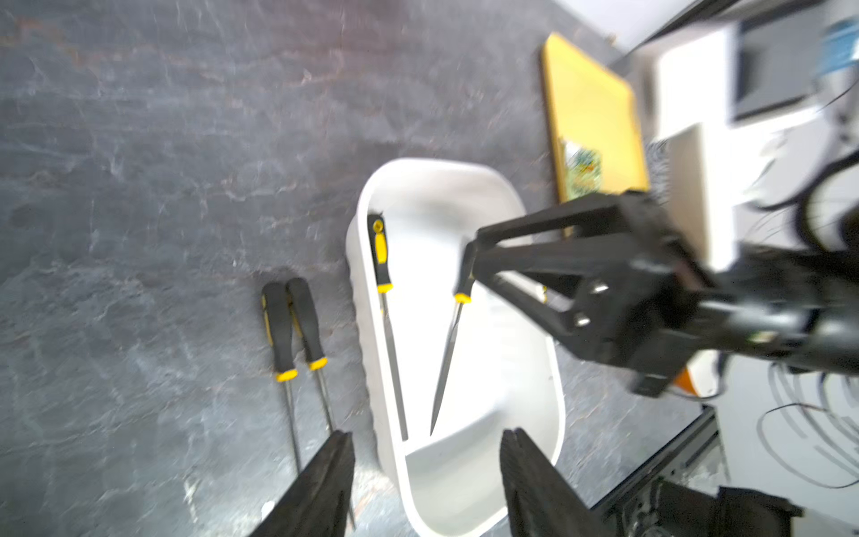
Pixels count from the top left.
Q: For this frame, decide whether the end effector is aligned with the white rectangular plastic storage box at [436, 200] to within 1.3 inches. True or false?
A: true
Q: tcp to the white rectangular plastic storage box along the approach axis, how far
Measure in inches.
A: about 8.6 inches
